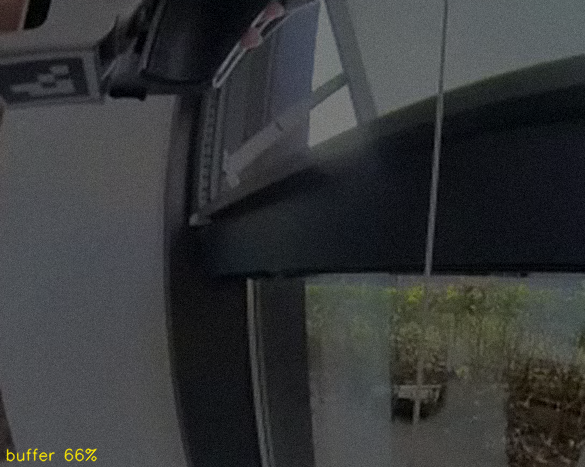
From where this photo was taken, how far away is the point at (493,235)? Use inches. ~5.6 in
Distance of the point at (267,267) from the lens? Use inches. ~12.9 in
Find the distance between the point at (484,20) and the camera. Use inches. ~16.7 in
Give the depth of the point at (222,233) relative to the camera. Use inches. ~16.8 in
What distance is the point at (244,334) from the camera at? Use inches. ~20.2 in
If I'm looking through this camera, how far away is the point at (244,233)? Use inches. ~14.7 in
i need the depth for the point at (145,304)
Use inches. ~19.2 in
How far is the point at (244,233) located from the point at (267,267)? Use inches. ~2.5 in
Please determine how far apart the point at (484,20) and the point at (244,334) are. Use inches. ~24.2 in
